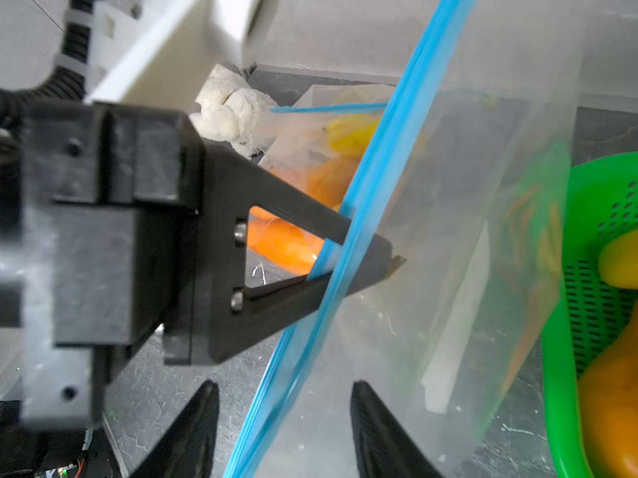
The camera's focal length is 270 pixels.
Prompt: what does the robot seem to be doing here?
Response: a robot gripper seems to be handling a zip bag by its top edge, maybe to open or close it.

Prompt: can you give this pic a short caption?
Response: robot gripper at a zip bag

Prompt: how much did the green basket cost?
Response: can't tell from the photo

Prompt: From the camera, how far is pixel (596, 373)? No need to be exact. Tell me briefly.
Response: It's about 9 inches away.

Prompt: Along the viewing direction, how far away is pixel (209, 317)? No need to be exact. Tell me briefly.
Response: Pixel (209, 317) sits about 3 inches away.

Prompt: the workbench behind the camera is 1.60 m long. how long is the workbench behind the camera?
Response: 1.60 m

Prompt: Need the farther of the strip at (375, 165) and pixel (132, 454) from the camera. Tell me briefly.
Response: Pixel (132, 454).

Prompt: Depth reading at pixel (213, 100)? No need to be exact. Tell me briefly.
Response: 19 inches or so.

